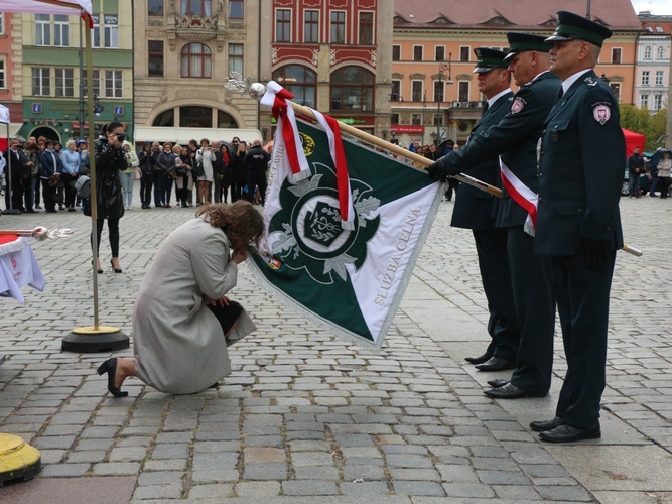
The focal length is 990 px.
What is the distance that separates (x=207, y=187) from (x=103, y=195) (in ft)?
51.2

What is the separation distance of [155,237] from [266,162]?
9788mm

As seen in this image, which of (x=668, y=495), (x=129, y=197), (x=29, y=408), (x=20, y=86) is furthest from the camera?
(x=20, y=86)

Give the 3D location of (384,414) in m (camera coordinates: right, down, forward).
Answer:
(0.26, 0.88, 5.39)

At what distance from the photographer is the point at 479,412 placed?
5.46m

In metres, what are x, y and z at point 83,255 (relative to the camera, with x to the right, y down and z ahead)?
(-3.51, 0.05, 13.75)

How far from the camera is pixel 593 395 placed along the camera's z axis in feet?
16.1

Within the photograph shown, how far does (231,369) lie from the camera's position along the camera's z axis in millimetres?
6241

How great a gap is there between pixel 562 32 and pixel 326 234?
1.74 meters

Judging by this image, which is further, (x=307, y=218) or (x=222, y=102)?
(x=222, y=102)

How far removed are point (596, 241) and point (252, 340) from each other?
11.5 feet

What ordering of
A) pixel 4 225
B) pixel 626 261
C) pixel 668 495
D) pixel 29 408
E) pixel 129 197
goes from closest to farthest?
pixel 668 495 < pixel 29 408 < pixel 626 261 < pixel 4 225 < pixel 129 197

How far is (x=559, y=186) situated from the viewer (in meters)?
4.90

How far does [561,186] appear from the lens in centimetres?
490

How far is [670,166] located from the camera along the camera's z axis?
36.0m

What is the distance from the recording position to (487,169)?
21.1 ft

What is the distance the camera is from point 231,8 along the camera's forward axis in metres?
61.4

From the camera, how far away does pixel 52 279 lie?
36.2ft

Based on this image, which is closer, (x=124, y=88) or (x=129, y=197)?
(x=129, y=197)

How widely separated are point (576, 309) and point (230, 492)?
1.97 meters

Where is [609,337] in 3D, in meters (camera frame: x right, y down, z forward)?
(2.15, 0.67, 7.83)

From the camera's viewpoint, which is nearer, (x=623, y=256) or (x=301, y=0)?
(x=623, y=256)

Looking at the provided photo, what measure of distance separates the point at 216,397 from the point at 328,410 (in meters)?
0.70
